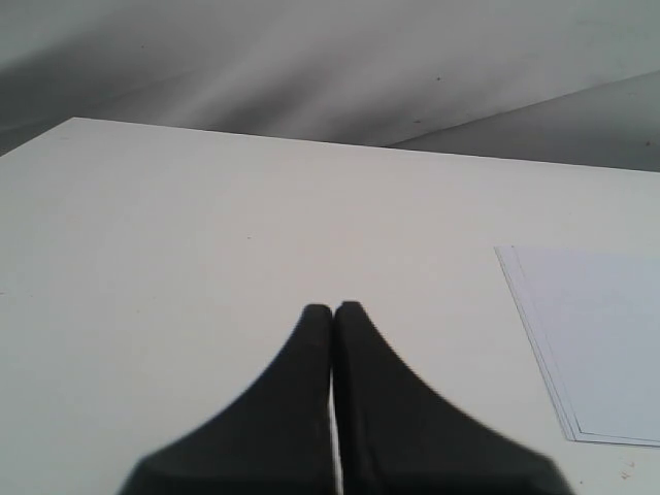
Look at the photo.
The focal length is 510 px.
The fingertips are 18.1 centimeters off the tabletop.
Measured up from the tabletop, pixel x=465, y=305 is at 0.0 centimeters.
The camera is 27.1 centimeters above the tabletop.
